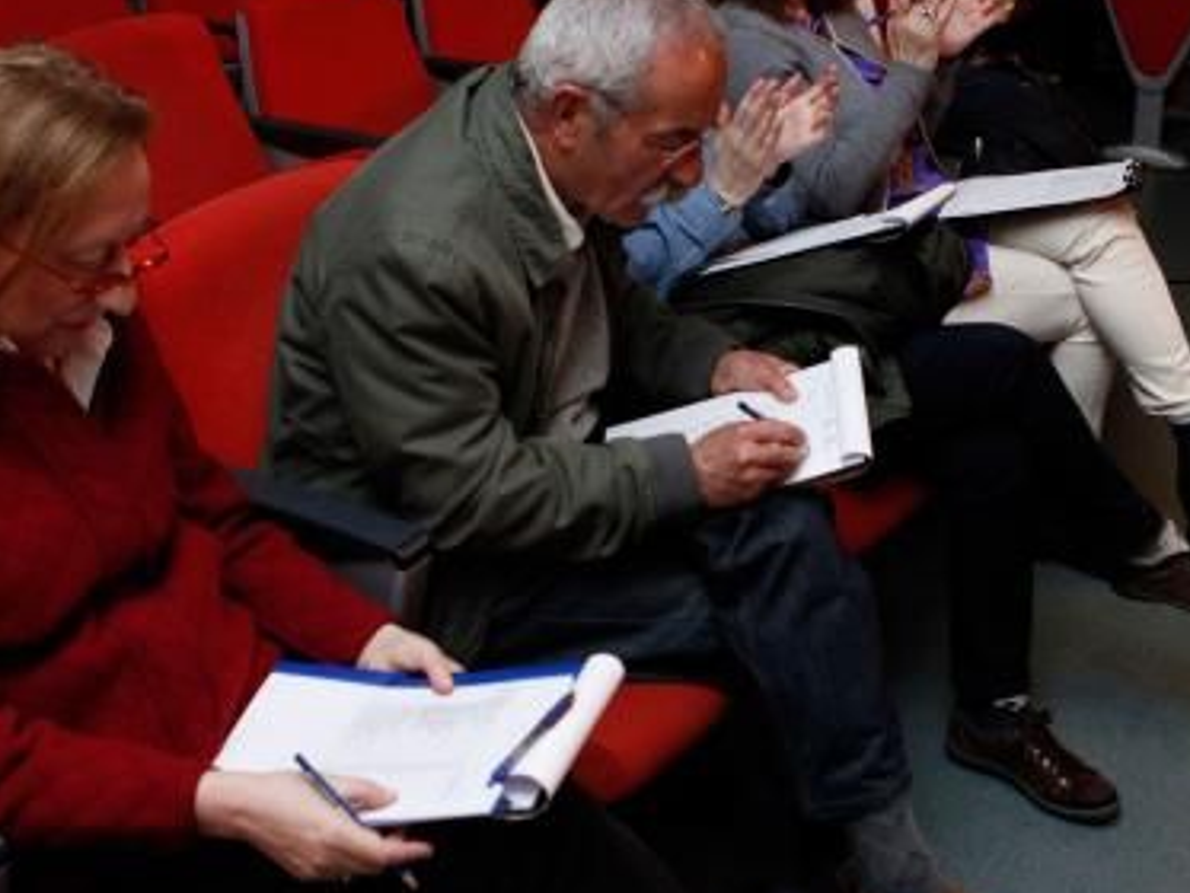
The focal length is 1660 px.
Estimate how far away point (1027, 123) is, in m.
3.04
